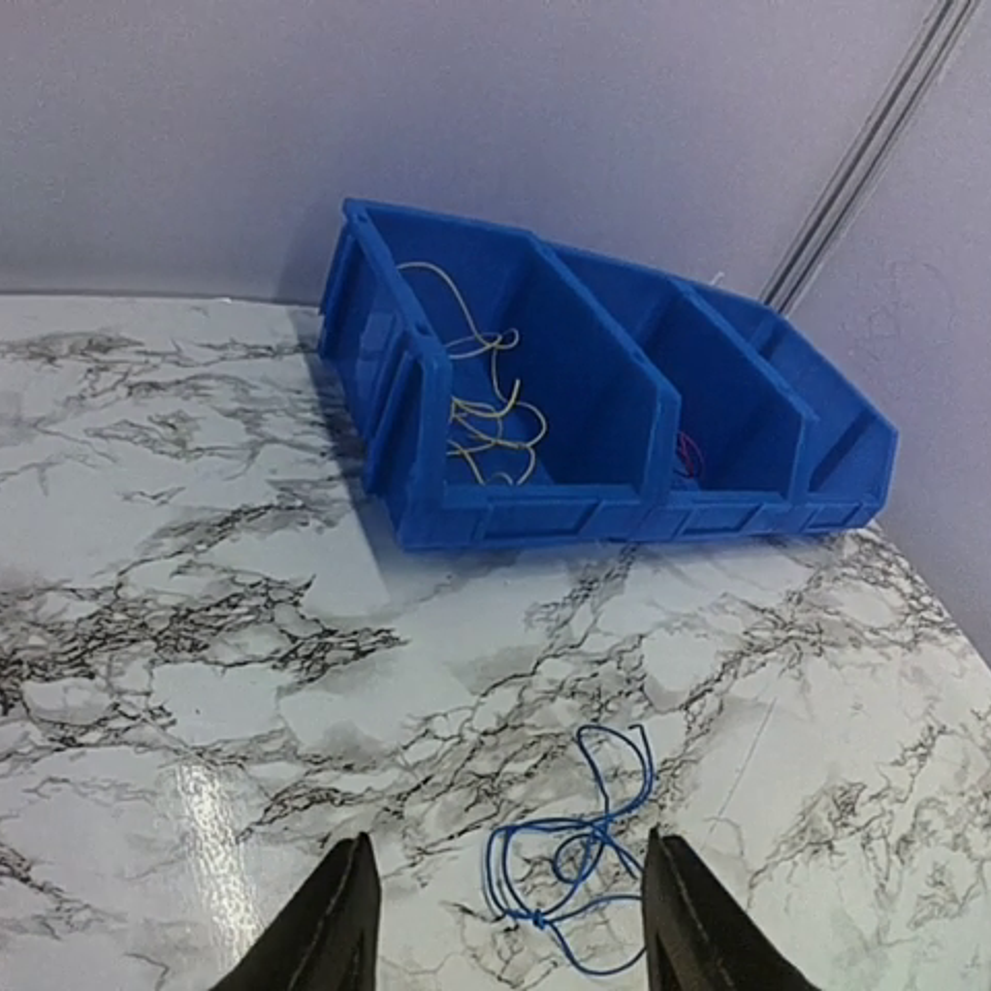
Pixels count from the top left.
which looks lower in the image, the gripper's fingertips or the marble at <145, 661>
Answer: The gripper's fingertips.
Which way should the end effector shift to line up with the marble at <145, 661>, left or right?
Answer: Left.
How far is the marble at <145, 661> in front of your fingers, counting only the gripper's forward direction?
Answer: 6.2 inches.
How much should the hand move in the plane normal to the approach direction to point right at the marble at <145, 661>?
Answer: Left by 6.3 inches; down by 3.5 inches.
